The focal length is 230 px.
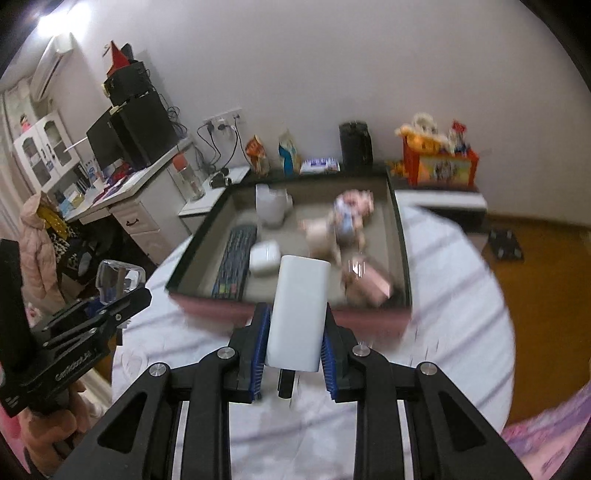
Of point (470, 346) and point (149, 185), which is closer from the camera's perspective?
point (470, 346)

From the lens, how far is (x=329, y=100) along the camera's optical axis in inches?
34.06

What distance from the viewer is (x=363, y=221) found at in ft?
1.06

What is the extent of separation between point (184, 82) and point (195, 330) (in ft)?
4.15

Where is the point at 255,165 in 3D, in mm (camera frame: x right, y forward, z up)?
(-182, 1097, 449)

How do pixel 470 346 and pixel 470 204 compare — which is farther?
pixel 470 204

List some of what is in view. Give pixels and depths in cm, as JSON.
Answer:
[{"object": "orange toy box", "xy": [439, 162], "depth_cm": 72.9}, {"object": "pig figurine", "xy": [343, 221], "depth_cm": 28.1}, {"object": "remote", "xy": [234, 266], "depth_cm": 30.5}, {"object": "white eared cup", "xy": [271, 205], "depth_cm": 33.6}, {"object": "white case", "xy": [264, 256], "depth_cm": 29.6}, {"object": "striped quilt", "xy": [450, 295], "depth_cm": 21.3}]

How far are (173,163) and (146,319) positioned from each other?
0.91 m

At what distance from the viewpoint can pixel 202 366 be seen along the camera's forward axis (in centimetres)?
6.7

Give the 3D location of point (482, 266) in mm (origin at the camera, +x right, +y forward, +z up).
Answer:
(250, 219, -17)

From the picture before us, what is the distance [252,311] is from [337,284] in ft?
0.35

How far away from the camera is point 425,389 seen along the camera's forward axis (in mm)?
53

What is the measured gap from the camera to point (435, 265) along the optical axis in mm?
244

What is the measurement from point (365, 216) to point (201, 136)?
1.19 metres

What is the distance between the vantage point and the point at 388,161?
1.01m

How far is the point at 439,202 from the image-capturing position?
0.75 metres

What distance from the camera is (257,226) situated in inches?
14.78

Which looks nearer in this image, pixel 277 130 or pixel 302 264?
pixel 302 264
